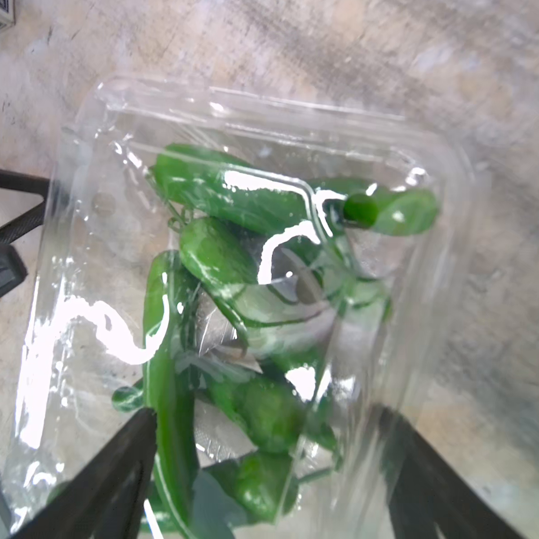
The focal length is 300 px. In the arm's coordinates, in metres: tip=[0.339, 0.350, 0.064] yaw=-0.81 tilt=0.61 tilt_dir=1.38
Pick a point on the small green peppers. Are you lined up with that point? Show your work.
Small green peppers: pixel (218, 201)
Spot straight below the gripper: (307, 376)
Offset right in the picture ≈ -0.026 m
Offset up in the picture ≈ 0.072 m
Picture right, in the arm's axes = (cos(yaw), sin(yaw)) = (cos(-0.81), sin(-0.81)) = (0.689, -0.724)
Picture up, in the arm's axes = (-sin(yaw), cos(yaw)) = (0.724, 0.689)
Move = offset right * picture right + offset up * picture up = -0.026 * (0.689, -0.724) + 0.072 * (0.724, 0.689) = (0.034, 0.068) m
Target = tip + move = (0.339, 0.350) + (0.034, 0.068) = (0.373, 0.418) m
Length of the move = sqrt(0.034^2 + 0.068^2) = 0.076 m
Lined up (within 0.02 m)? 0.076 >= 0.02, so no
